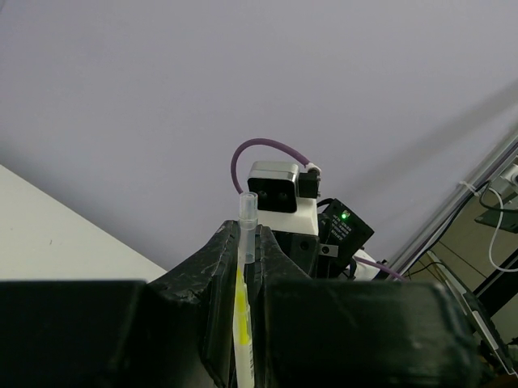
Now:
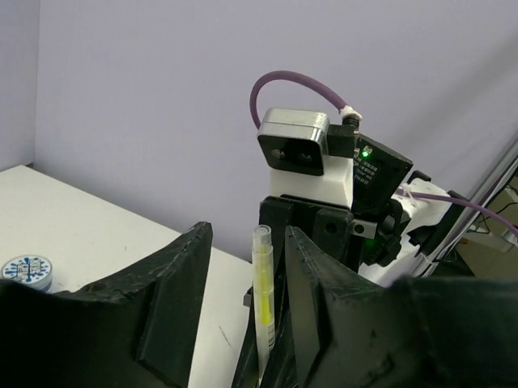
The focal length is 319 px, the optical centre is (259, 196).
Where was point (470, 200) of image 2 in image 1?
[404, 252]
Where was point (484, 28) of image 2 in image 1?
[433, 107]
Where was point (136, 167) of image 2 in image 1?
[83, 159]
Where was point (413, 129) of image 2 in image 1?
[366, 179]
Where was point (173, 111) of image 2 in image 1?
[141, 110]
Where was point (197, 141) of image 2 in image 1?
[158, 146]
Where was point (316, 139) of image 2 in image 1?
moved
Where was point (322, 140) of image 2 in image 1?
moved
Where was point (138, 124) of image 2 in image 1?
[99, 114]
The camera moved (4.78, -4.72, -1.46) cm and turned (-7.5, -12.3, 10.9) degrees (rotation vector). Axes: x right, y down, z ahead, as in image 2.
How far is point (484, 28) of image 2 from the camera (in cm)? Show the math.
Same point in image 1: (433, 107)
Lens distortion: small
Corrected for the turn = (433, 107) rotated by (7.5, 12.3, -10.9) degrees = (519, -5)
Disparity in x = 519 - 484 = 35 px
Pixels from centre = 519 - 259 = 260 px
Depth = (focal length * move right - pixels from centre * move ahead) / disparity = (319 * 4.78 - 260 * (-1.46)) / 35 = (1524.82 - (-379.6)) / 35 = 1904.42 / 35 = 54.4 cm
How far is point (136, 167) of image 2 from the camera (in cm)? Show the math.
Same point in image 1: (83, 159)
Lens distortion: small
Corrected for the turn = (83, 159) rotated by (7.5, 12.3, -10.9) degrees = (154, 147)
Disparity in y = 147 - 167 = -20 px
Pixels from centre = 147 - 196 = -49 px
Depth = (focal length * move down - pixels from centre * move ahead) / disparity = (319 * (-4.72) - (-49) * (-1.46)) / (-20) = (-1505.68 - 71.54) / (-20) = -1577.22 / (-20) = 78.9 cm
